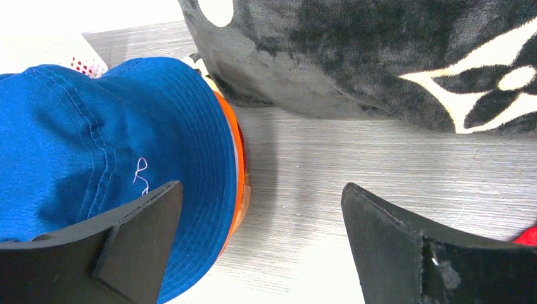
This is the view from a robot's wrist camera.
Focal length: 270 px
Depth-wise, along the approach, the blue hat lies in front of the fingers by 3.4 cm.
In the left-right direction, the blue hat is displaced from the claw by 9.3 cm to the left.
